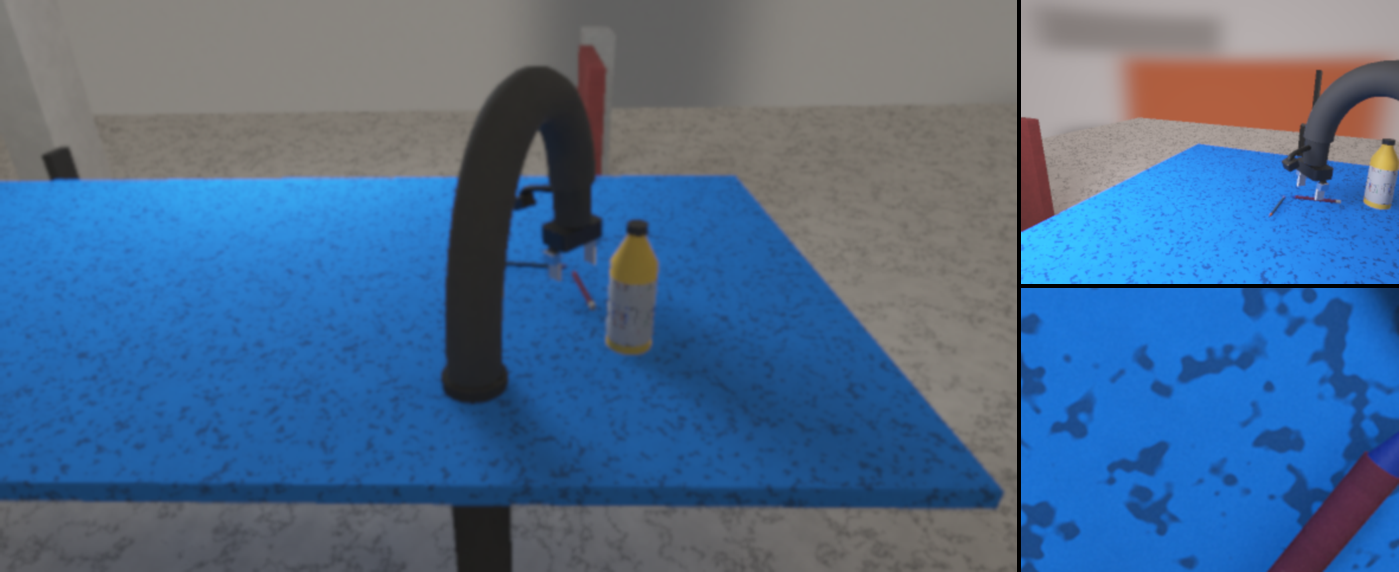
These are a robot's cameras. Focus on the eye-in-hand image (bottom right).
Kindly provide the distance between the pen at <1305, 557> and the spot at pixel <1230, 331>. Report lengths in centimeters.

5.6 cm

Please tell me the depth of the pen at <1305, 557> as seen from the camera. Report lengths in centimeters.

14.2 cm

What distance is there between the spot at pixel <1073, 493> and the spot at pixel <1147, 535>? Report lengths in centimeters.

2.2 cm

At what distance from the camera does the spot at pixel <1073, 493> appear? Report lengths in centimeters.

13.8 cm

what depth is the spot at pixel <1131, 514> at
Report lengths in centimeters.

14.2 cm

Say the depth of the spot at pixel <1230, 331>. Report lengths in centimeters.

12.6 cm

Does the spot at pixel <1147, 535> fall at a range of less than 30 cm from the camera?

yes

